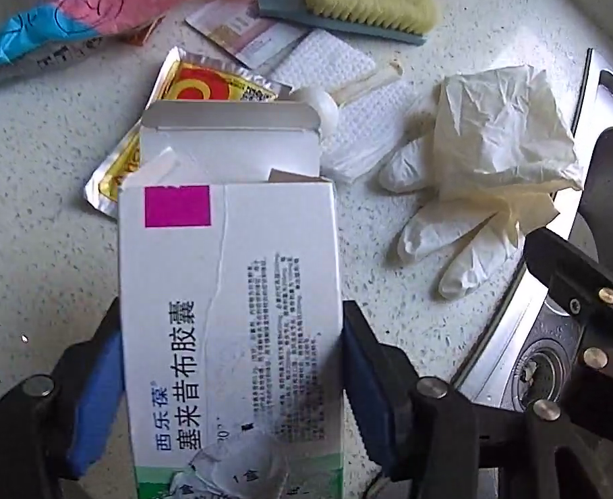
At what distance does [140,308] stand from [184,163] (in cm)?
4.0

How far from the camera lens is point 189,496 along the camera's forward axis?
8.7cm

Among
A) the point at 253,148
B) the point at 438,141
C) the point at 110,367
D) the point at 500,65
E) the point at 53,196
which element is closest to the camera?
the point at 110,367

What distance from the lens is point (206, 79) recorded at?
0.639ft

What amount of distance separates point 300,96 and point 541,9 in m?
0.28

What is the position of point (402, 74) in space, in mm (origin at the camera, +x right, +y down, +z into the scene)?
(62, -103, 232)

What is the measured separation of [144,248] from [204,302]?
0.02m

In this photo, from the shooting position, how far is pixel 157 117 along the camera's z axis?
110mm

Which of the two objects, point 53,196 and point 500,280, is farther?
point 500,280

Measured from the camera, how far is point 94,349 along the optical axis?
0.08 m

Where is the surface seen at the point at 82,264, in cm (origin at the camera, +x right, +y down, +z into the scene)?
(-10.3, 0.9, 17.2)

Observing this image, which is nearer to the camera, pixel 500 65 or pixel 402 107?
pixel 402 107

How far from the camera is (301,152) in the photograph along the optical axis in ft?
0.38

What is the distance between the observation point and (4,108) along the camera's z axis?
0.18m

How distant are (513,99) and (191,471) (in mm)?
215

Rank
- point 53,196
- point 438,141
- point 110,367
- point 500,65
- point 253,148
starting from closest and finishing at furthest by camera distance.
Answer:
point 110,367 → point 253,148 → point 53,196 → point 438,141 → point 500,65

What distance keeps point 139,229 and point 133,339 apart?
1.03 inches

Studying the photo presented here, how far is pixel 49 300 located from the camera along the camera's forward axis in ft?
0.54

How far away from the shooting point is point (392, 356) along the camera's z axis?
9.1 centimetres

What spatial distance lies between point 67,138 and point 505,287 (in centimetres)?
25.1

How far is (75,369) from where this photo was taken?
0.243ft

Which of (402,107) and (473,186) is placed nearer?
(473,186)

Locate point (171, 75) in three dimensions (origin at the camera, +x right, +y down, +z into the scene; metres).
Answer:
(-0.069, -0.091, 0.194)
